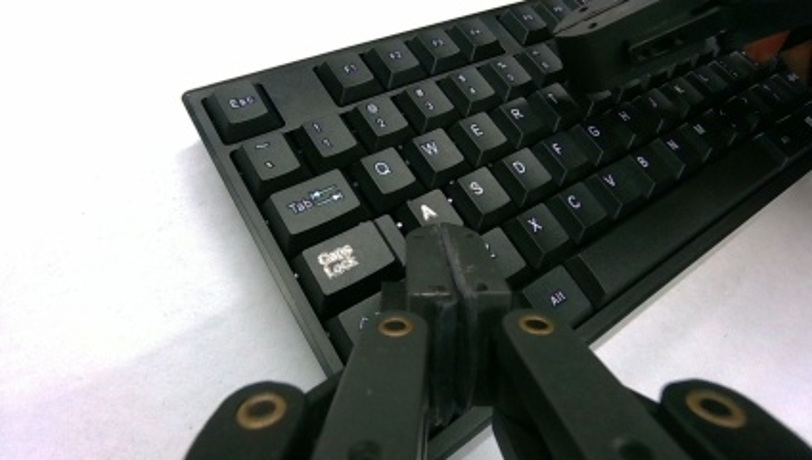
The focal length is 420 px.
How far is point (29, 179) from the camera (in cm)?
12.5
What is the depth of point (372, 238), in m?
0.115
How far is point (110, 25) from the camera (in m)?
0.160
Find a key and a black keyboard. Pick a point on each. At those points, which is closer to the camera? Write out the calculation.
Key: at (315, 209), depth ≈ 11.6 cm
Black keyboard: at (429, 127), depth ≈ 14.0 cm
Compare the depths: 11.6 < 14.0
Answer: key
